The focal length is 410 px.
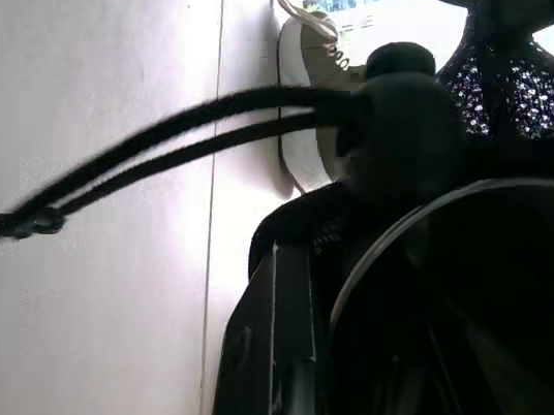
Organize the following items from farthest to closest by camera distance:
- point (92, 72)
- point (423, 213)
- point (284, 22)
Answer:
point (284, 22) > point (92, 72) > point (423, 213)

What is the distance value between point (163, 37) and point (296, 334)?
20.8 centimetres

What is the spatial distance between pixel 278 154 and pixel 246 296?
368 mm

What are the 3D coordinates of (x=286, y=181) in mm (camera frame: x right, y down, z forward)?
(11, -29, 447)

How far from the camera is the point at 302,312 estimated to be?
6.7 centimetres

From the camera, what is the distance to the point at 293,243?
8.3 centimetres

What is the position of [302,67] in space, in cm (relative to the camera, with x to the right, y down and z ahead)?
(2.9, -15.9, 46.2)

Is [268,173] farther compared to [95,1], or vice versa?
[268,173]

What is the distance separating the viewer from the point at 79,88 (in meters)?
0.154

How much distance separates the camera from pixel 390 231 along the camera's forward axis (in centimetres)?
7.4

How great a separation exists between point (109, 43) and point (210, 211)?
0.114 meters

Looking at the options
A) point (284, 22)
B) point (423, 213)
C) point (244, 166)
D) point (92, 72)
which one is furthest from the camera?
point (284, 22)

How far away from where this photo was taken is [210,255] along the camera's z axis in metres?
0.252

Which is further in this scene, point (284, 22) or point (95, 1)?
point (284, 22)

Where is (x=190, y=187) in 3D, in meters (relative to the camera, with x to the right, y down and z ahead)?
(-0.050, -0.012, 0.236)

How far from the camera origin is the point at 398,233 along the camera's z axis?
0.074m

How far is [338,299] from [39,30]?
0.138 metres

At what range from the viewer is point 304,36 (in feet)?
1.568

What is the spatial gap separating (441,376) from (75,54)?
0.162m

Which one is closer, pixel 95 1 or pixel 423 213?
pixel 423 213

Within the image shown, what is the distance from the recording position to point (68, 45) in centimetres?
15.2

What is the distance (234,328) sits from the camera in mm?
67
